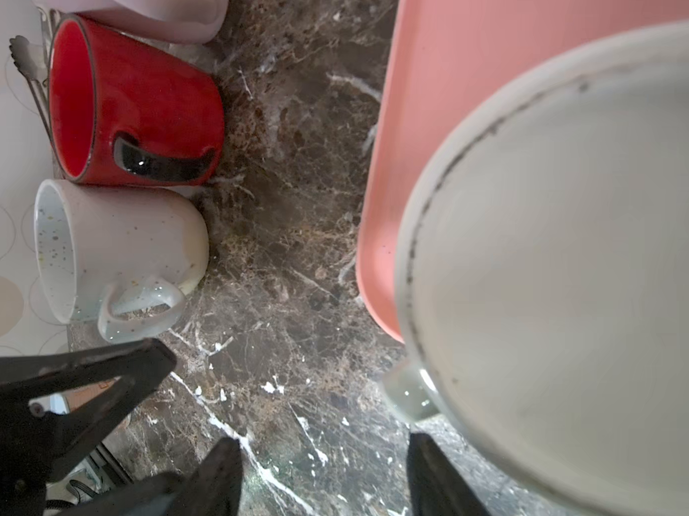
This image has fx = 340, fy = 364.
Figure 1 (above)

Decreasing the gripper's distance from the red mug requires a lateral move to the left.
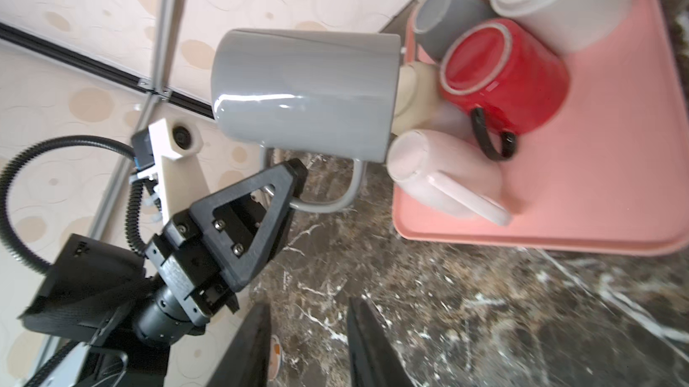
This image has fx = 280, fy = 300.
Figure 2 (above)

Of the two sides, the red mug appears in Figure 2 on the right.
